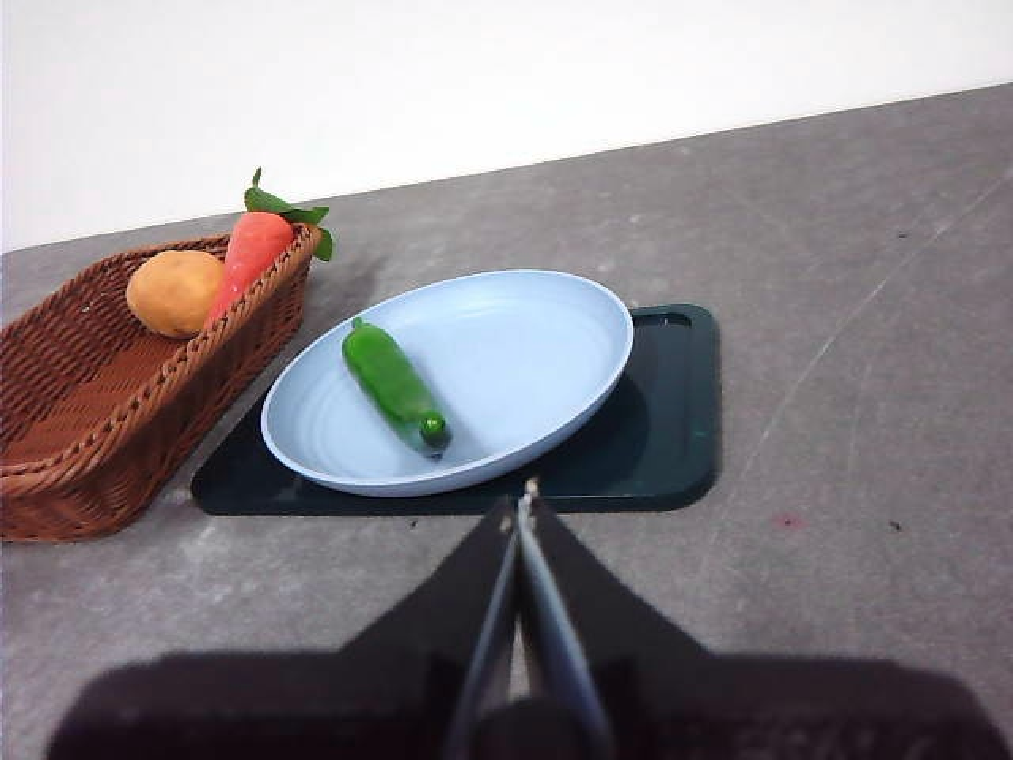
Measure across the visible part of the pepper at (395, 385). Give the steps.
True size ~ 2.6 cm
Opposite edges: (372, 401), (416, 372)
Size in pixels = sqrt((416 - 372)**2 + (401 - 372)**2) = 53 px
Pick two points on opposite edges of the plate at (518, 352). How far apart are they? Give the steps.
True size ~ 18.8 cm
Opposite edges: (267, 446), (632, 324)
Size in pixels = sqrt((632 - 267)**2 + (446 - 324)**2) = 385 px
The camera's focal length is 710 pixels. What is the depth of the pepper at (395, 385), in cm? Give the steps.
Depth = focal length * true size / size in pixels = 710 * 2.6 / 53 = 34.8 cm
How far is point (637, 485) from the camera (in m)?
0.30
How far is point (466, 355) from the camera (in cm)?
41.5
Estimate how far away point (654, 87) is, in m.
0.67
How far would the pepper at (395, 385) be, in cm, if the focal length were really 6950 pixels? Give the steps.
Depth = focal length * true size / size in pixels = 6950 * 2.6 / 53 = 340.9 cm
